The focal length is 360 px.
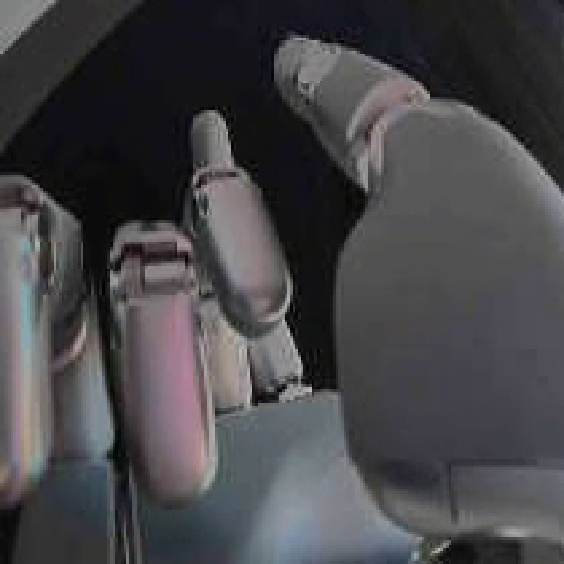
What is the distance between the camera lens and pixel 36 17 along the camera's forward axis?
0.521ft

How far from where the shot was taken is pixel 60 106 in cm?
24.9

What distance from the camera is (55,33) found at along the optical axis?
0.639ft

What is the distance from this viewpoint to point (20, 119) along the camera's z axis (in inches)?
8.71

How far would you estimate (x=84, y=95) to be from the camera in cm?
26.1

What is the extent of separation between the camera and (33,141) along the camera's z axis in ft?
0.78
